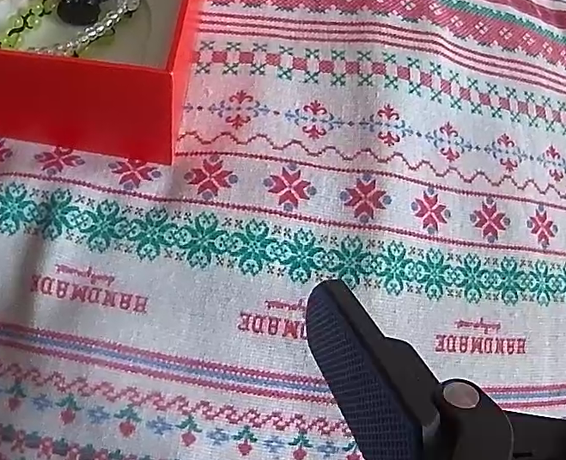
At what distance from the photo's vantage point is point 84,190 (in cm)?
17.5

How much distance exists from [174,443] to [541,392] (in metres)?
0.137

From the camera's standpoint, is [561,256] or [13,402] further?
[561,256]

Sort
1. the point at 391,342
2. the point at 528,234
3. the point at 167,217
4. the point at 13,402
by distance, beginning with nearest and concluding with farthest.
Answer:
the point at 391,342
the point at 13,402
the point at 167,217
the point at 528,234

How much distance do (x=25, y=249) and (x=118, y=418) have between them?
0.065m

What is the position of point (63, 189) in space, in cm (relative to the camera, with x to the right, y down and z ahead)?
(-7.6, -1.3, 17.2)

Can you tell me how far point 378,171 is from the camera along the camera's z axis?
196mm

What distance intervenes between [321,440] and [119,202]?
0.107 meters

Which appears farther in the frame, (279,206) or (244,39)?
(244,39)

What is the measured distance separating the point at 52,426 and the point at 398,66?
0.186 meters

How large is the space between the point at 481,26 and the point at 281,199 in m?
0.142

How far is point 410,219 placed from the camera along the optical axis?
7.63 inches

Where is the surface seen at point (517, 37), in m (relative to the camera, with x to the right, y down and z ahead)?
(0.124, -0.088, 0.238)

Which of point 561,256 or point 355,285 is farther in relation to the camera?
point 561,256

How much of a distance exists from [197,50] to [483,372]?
0.557 feet

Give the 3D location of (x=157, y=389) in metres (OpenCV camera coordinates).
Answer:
(-0.037, 0.051, 0.158)

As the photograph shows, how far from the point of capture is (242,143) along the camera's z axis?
193mm

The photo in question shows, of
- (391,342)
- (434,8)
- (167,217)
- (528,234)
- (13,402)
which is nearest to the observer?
(391,342)

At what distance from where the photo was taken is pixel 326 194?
0.191m

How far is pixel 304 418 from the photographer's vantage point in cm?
16.7

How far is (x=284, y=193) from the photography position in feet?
0.614

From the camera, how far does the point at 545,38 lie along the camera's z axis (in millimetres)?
245

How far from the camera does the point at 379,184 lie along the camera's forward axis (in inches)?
7.67
